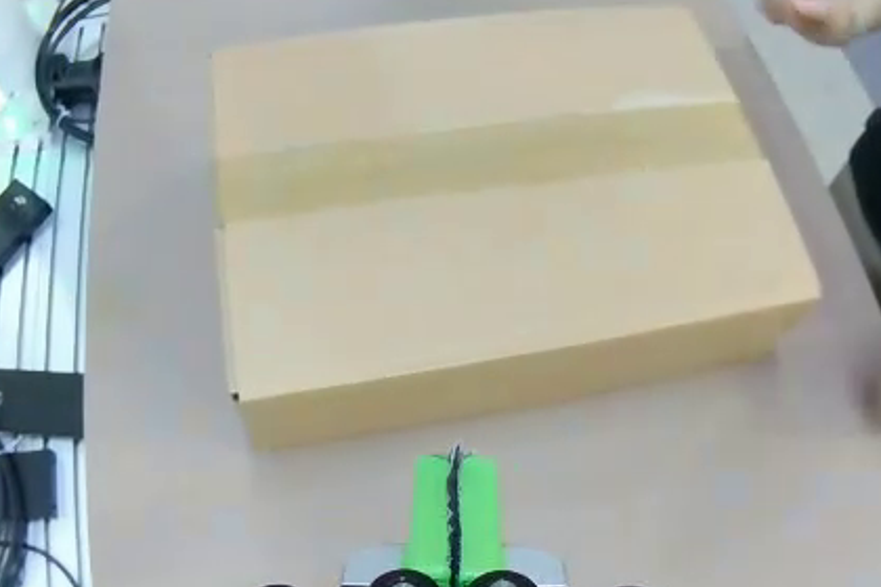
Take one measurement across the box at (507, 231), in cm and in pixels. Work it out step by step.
True span ≈ 26.5 cm
Edge pixels: (473, 19), (536, 406)
Apparent span = √((536 − 473)² + (406 − 19)²) = 392 px
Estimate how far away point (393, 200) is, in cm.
43.2
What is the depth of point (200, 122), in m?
0.59
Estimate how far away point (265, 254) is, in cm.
41.3
